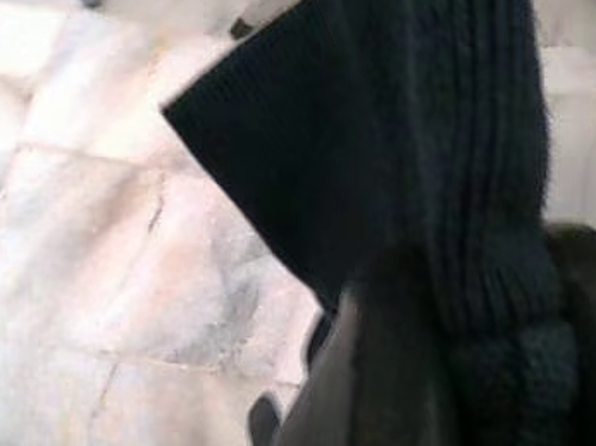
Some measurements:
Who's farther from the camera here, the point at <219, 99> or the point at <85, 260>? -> the point at <85, 260>
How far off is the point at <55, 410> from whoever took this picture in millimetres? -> 829 millimeters
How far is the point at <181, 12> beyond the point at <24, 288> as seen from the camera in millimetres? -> 258 millimeters
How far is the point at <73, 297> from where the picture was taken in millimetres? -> 899 millimeters
